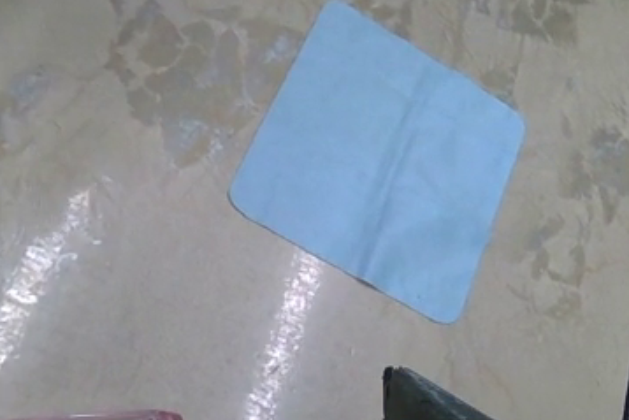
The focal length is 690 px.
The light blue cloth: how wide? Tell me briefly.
About 13.2 cm.
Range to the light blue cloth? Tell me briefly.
35.5 cm.
